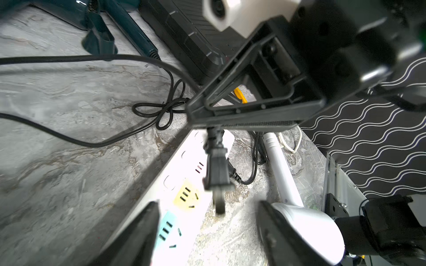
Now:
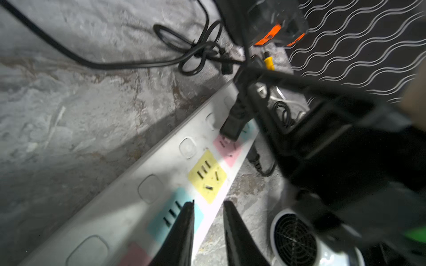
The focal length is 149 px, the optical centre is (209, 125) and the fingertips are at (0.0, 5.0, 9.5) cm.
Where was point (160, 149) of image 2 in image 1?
[150, 188]
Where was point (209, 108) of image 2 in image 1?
[184, 146]
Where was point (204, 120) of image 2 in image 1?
[180, 158]
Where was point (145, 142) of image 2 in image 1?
[141, 186]
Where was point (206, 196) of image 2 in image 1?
[190, 213]
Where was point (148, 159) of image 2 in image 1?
[143, 198]
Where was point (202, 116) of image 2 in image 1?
[179, 155]
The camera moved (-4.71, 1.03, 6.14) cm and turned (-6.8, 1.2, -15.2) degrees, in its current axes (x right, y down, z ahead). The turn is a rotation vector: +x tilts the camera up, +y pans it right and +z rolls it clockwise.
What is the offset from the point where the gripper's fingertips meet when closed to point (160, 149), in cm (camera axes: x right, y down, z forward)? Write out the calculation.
Same point in image 1: (150, 188)
Lens distortion: small
Corrected for the turn = (150, 188) rotated by (6.8, -1.2, 15.2) degrees = (137, 151)
Disparity in x = 137 - 160 = -23 px
Pixels from centre = 137 - 209 = -72 px
Depth = (focal length · move right - pixels from centre · move ahead) / disparity = (149 · (-4.71) - (-72) · 6.14) / (-23) = (-701.79 - (-442.08)) / (-23) = -259.71 / (-23) = 11.3 cm
Right of the camera = (x - centre x) · depth / focal length = (160 - 209) · 11.3 / 149 = -3.7 cm
Down from the camera = (y - centre y) · depth / focal length = (149 - 125) · 11.3 / 149 = 1.8 cm
Offset = (right, down, depth) - fingertips = (-3.7, 1.8, 11.3) - (0.0, 5.0, 9.5) = (-3.7, -3.2, 1.8) cm
Between the fingers? no
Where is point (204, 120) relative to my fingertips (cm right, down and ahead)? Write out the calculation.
Same point in image 1: (180, 158)
Lens distortion: small
Corrected for the turn = (180, 158) rotated by (6.8, -1.2, 15.2) degrees = (172, 131)
Disparity in x = 172 - 204 = -32 px
Pixels from centre = 172 - 209 = -37 px
Depth = (focal length · move right - pixels from centre · move ahead) / disparity = (149 · (-4.71) - (-37) · 6.14) / (-32) = (-701.79 - (-227.18)) / (-32) = -474.61 / (-32) = 14.8 cm
Right of the camera = (x - centre x) · depth / focal length = (204 - 209) · 14.8 / 149 = -0.5 cm
Down from the camera = (y - centre y) · depth / focal length = (120 - 125) · 14.8 / 149 = -0.5 cm
Offset = (right, down, depth) - fingertips = (-0.5, -0.5, 14.8) - (0.0, 5.0, 9.5) = (-0.5, -5.5, 5.3) cm
Between the fingers? no
